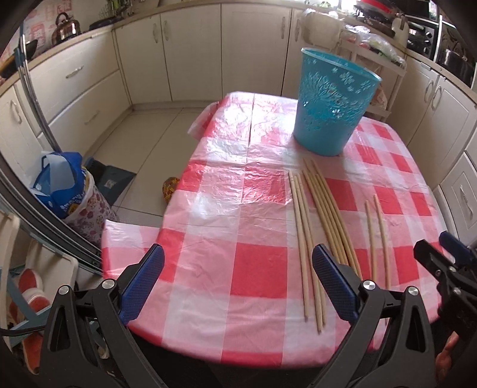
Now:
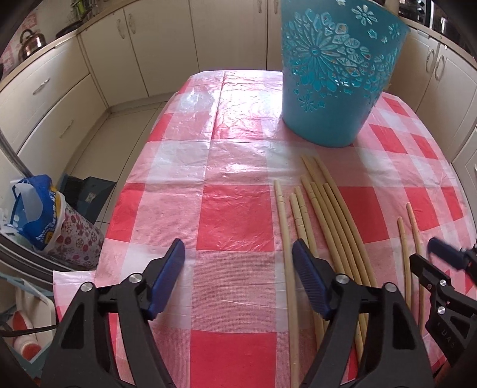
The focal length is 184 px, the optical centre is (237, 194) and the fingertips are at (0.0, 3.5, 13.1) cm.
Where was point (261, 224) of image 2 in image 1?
[278, 190]
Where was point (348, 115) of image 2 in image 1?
[335, 136]
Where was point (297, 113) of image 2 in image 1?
[303, 132]
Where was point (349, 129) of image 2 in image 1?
[336, 145]
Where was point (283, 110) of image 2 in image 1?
[294, 130]
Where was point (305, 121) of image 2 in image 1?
[308, 137]
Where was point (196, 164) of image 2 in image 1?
[239, 155]
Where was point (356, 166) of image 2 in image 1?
[338, 168]
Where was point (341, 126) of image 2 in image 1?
[330, 143]
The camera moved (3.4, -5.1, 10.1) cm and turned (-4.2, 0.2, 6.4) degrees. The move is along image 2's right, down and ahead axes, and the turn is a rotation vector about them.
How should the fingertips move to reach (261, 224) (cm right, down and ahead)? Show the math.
Same point in image 1: (278, 190)
Lens distortion: small
With the camera's turn undone = (278, 190) rotated by (4.2, -0.2, -6.4) degrees = (276, 172)
Disparity in y = 172 - 224 = -52 px
Pixels from centre = 172 - 194 = -22 px
Depth = (focal length * move down - pixels from centre * move ahead) / disparity = (184 * (-5.1) - (-22) * 10.1) / (-52) = (-938.4 - (-222.2)) / (-52) = -716.2 / (-52) = 13.8 cm
Right of the camera = (x - centre x) * depth / focal length = (261 - 237) * 13.8 / 184 = 1.8 cm
Down from the camera = (y - centre y) * depth / focal length = (224 - 194) * 13.8 / 184 = 2.2 cm
From the fingertips = (right, down, depth) - fingertips = (1.8, 2.2, 13.8) - (0.0, 3.5, 13.1) = (1.8, -1.3, 0.7) cm
Between the fingers? maybe
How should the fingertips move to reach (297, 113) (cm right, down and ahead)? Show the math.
Same point in image 1: (303, 132)
Lens distortion: too large to triangulate
Depth by eye: about 16.8 cm
Right of the camera: about 6.2 cm
Down from the camera: about -8.2 cm
From the fingertips = (right, down, depth) - fingertips = (6.2, -8.2, 16.8) - (0.0, 3.5, 13.1) = (6.2, -11.7, 3.7) cm
Between the fingers? no
